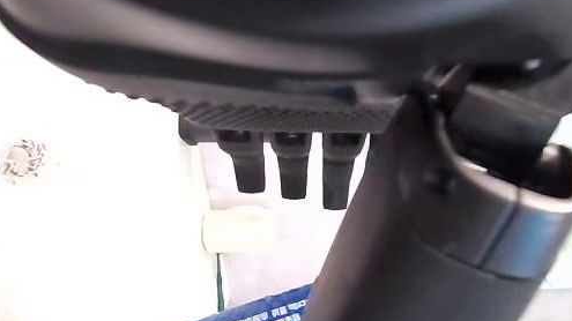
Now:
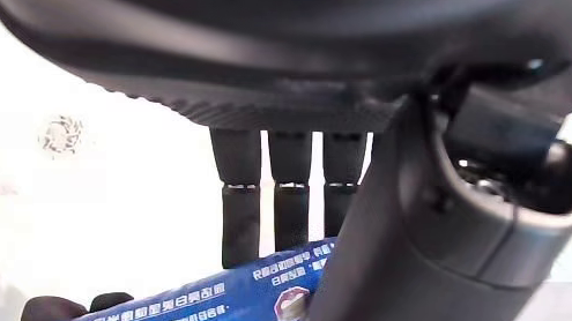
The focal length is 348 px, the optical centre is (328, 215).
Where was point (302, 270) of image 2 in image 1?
moved
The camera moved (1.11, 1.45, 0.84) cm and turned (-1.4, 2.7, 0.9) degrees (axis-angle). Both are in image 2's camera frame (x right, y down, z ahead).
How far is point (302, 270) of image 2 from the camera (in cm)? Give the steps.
In image 1: it moved, so can't triangulate
Depth ~ 6.4 cm
